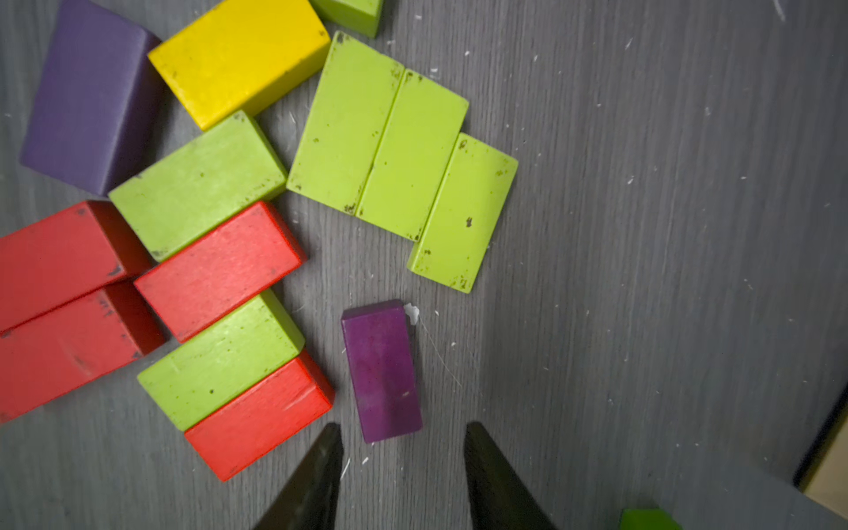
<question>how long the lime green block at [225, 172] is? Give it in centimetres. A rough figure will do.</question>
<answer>It's 6 centimetres long.</answer>
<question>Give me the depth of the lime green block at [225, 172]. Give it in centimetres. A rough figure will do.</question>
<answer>Roughly 12 centimetres from the viewpoint.</answer>
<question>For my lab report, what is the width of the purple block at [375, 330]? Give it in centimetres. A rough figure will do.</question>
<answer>Somewhere near 3 centimetres.</answer>
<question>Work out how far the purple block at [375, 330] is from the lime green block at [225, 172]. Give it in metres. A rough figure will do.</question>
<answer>Estimated: 0.08 metres.</answer>
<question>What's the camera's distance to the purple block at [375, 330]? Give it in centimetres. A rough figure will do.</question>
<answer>Estimated at 13 centimetres.</answer>
